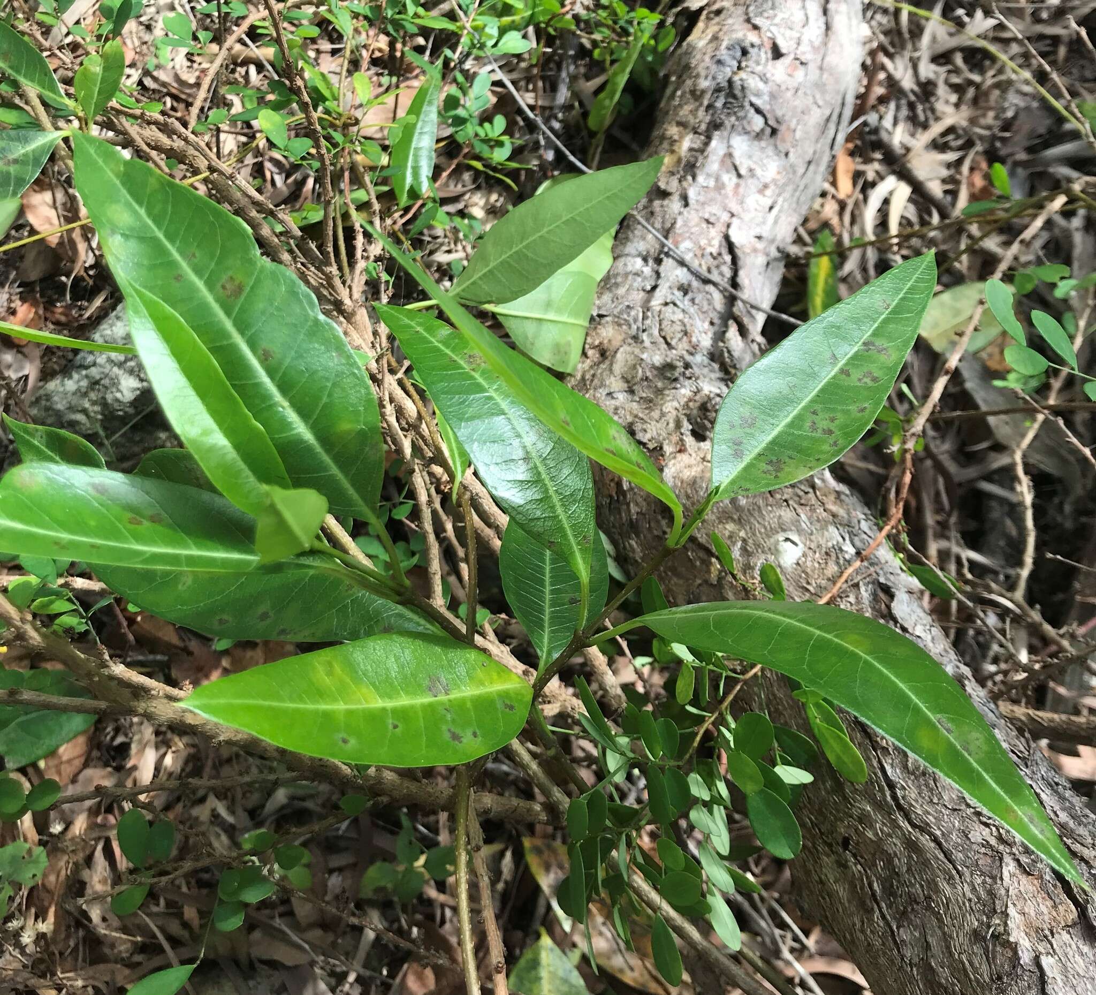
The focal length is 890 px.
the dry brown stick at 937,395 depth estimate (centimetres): 32
